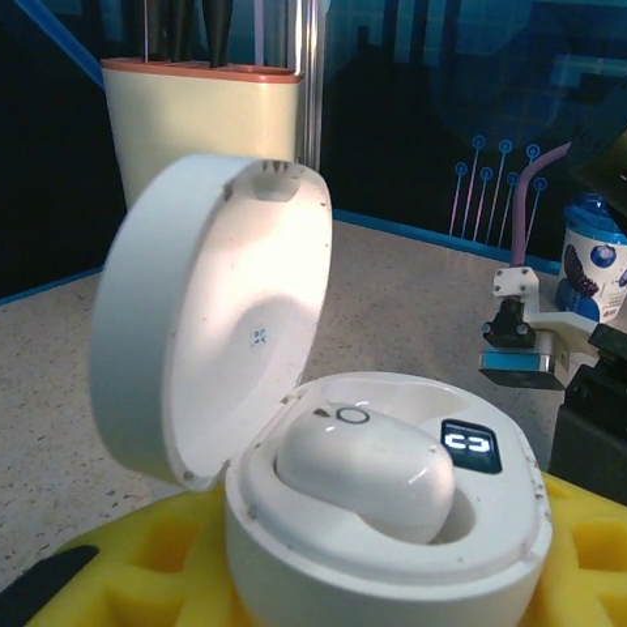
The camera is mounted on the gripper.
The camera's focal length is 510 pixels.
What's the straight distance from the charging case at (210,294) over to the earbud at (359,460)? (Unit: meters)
Approx. 0.030 m
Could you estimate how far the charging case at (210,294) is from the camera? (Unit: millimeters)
Approx. 66 mm
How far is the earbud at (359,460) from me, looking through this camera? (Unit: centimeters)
Approx. 5.3 cm
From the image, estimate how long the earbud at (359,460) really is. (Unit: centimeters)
Approx. 2.0 cm
